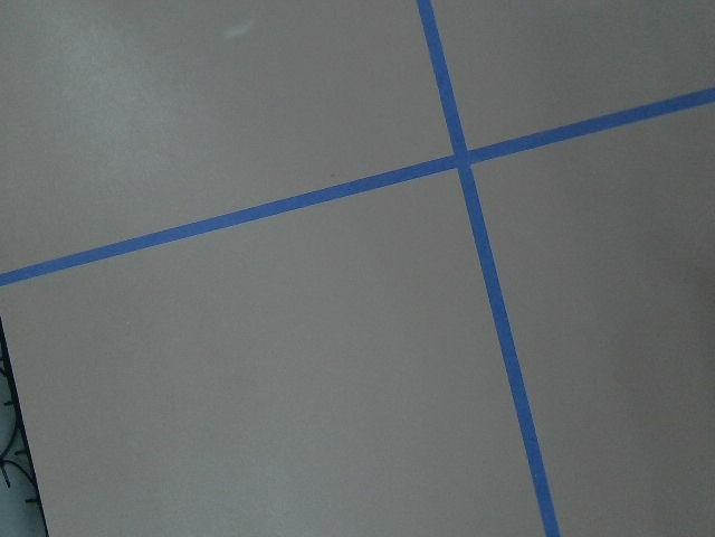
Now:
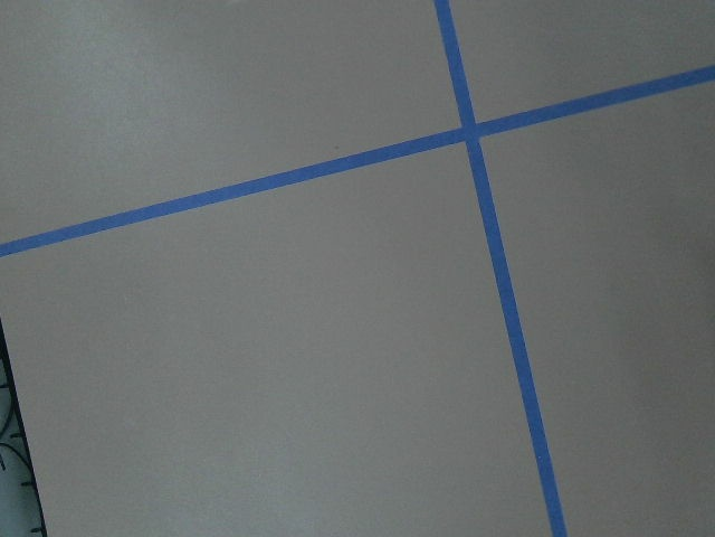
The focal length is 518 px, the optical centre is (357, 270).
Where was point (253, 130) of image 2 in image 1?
[251, 159]
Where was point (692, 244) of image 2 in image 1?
[680, 265]
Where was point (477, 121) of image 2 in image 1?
[469, 148]
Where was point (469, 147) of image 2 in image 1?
[461, 173]
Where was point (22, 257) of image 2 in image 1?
[27, 285]
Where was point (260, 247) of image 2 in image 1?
[260, 273]
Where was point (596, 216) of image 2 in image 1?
[586, 239]
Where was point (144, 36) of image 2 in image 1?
[144, 69]
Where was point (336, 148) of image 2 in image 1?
[332, 175]
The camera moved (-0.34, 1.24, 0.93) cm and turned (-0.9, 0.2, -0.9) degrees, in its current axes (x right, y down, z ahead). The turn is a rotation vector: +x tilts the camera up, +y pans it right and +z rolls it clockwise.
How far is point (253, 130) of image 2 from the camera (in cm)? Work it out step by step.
Same point in image 1: (251, 159)
Lens distortion: small
Without the rotation = (251, 159) rotated by (0.9, -0.2, 0.9) degrees = (251, 149)
Parallax in y = 149 - 130 = 19 px
Pixels from centre = 149 - 270 = -121 px
Depth = (focal length * move down - pixels from centre * move ahead) / parallax = (518 * 1.24 - (-121) * 0.93) / 19 = (642.32 - (-112.53)) / 19 = 754.85 / 19 = 39.7 cm
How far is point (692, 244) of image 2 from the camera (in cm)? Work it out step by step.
Same point in image 1: (680, 265)
Lens distortion: small
Without the rotation = (680, 265) rotated by (0.9, -0.2, 0.9) degrees = (678, 262)
Parallax in y = 262 - 244 = 18 px
Pixels from centre = 262 - 270 = -8 px
Depth = (focal length * move down - pixels from centre * move ahead) / parallax = (518 * 1.24 - (-8) * 0.93) / 18 = (642.32 - (-7.44)) / 18 = 649.76 / 18 = 36.1 cm
